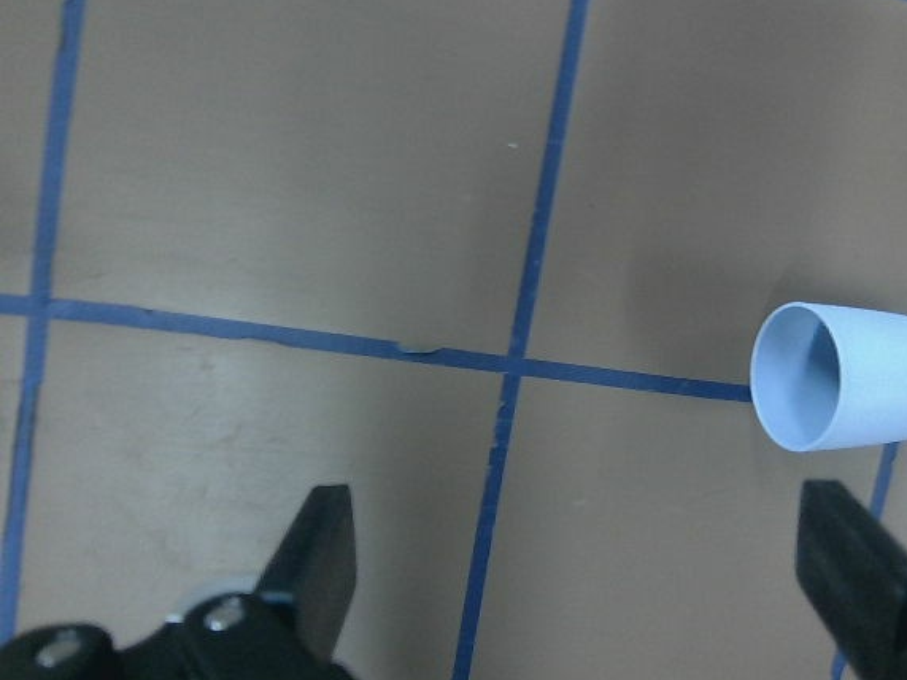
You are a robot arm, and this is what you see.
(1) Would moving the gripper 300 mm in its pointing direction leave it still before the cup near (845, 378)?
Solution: nope
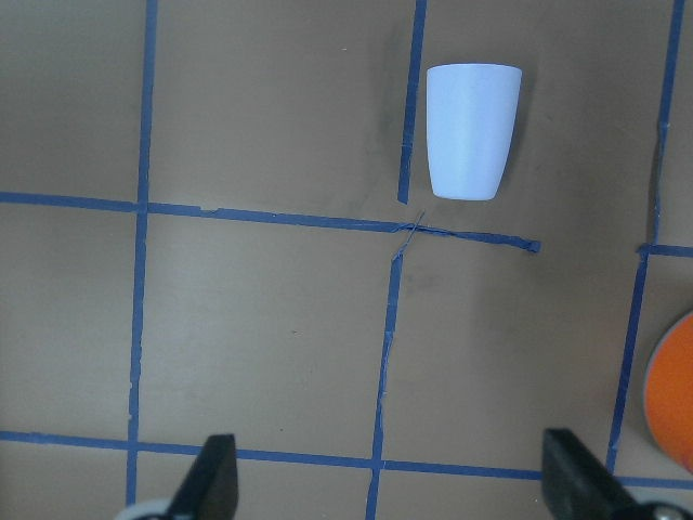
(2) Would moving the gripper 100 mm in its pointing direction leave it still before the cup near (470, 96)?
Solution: yep
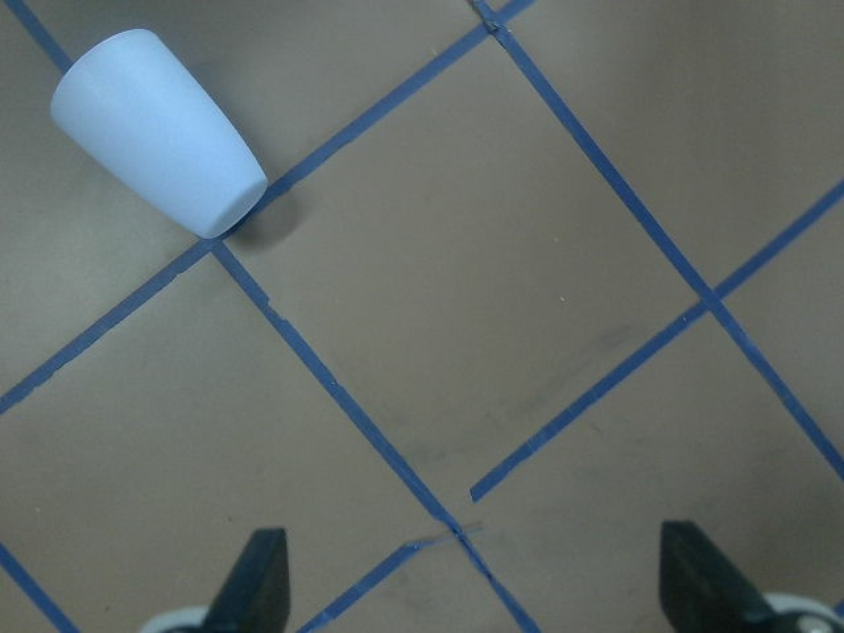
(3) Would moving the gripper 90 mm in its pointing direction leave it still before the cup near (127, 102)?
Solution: yep
